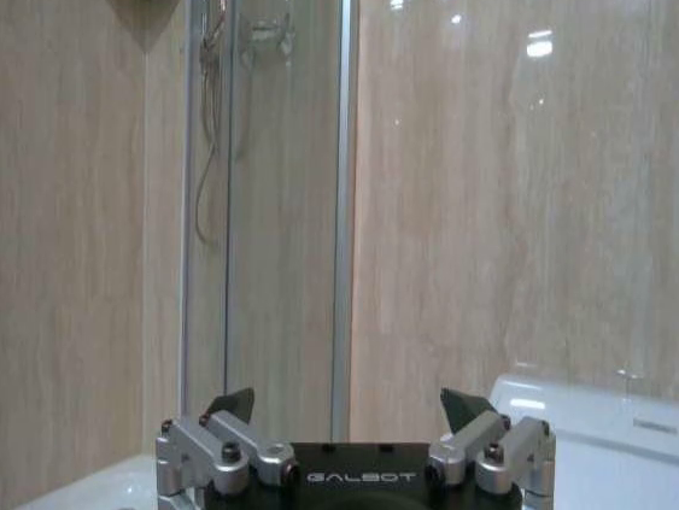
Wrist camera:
I want to know how far the surface at <41, 444> is from the camera.
Answer: Roughly 45.7 inches from the viewpoint.
Quick one: depth of the surface at <89, 274>?
Answer: It's roughly 50.3 inches from the lens.
For the log: distance between the surface at <613, 439> and the surface at <41, 444>?
Answer: roughly 57.3 inches
What's the spatial distance between the surface at <89, 274> and the surface at <396, 123>?
Answer: That's roughly 41.9 inches.
